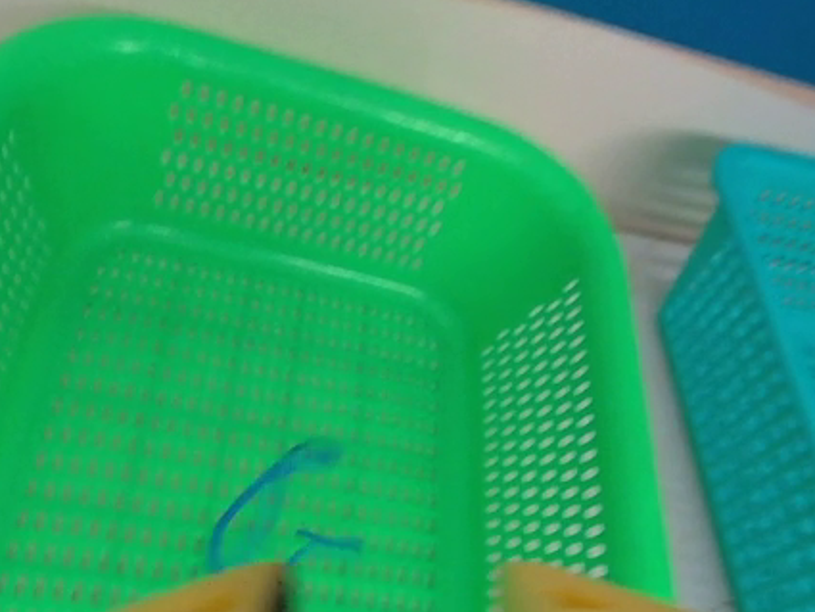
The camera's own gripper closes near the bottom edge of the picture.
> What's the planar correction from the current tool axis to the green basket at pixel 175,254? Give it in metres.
left: 0.101 metres, then down: 0.055 metres
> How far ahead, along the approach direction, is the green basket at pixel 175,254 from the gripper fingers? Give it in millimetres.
265 millimetres
